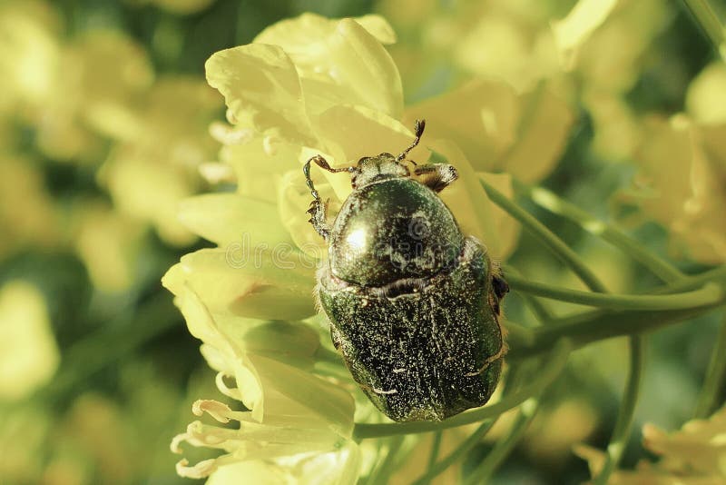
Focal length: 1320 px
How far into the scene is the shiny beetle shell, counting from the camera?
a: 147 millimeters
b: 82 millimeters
b: 82 millimeters
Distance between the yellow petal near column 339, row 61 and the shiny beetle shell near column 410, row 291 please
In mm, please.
16 millimeters
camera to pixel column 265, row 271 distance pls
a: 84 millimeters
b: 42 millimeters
a: 84 millimeters
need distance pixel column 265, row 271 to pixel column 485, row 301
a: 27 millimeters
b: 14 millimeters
b: 14 millimeters
